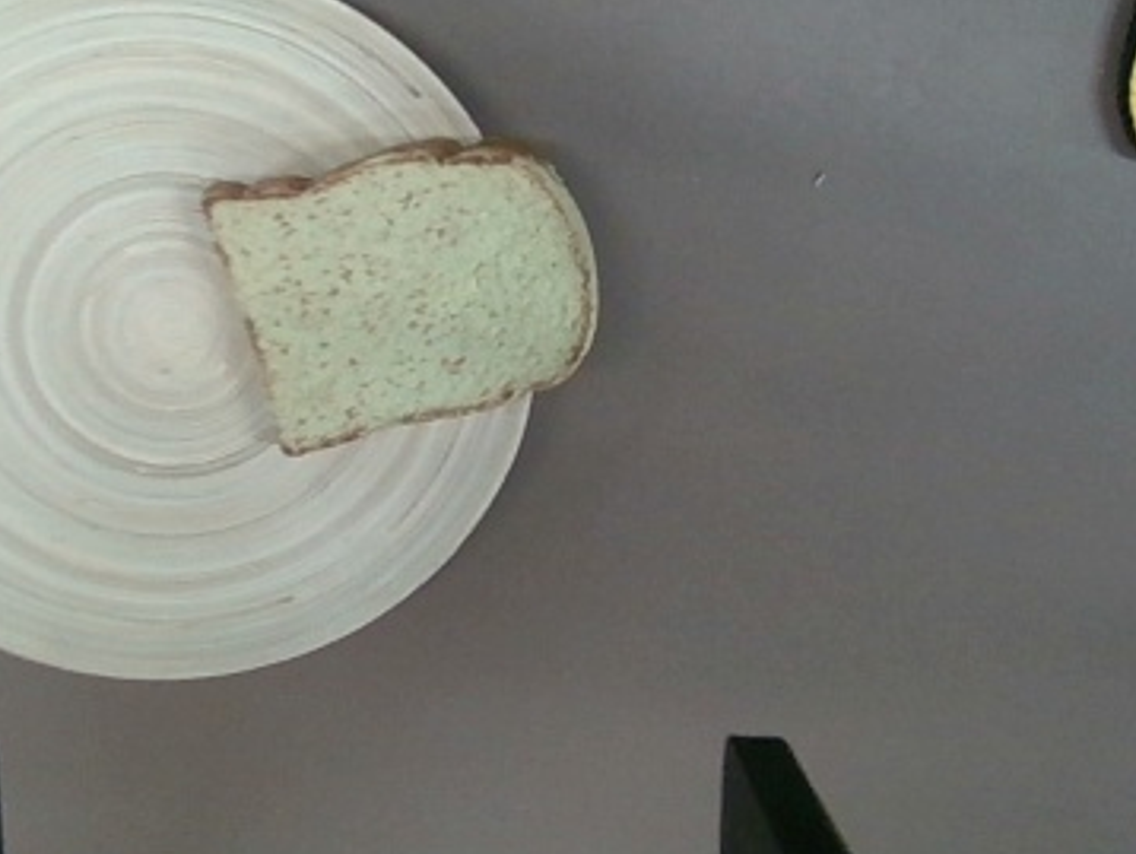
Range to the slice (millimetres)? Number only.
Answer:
489
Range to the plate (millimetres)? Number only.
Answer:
511
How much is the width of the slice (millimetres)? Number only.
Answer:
142
